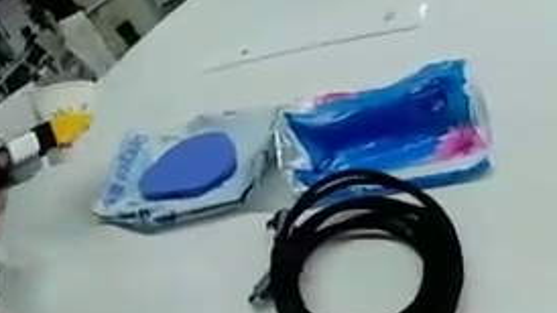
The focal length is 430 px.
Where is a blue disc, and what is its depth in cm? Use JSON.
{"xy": [198, 165], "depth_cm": 35.0}
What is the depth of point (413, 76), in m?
0.264
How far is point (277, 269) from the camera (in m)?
0.231
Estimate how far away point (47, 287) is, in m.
0.347
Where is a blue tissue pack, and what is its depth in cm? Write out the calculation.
Location: (419, 127)
Endpoints: (284, 169), (483, 112)
Size in the image = √((483 - 284)² + (169 - 112)²) = 207 px
Physical size ≈ 13.7 cm
Depth = focal length × physical size / size in the image = 430 × 13.7 / 207 = 28.5 cm
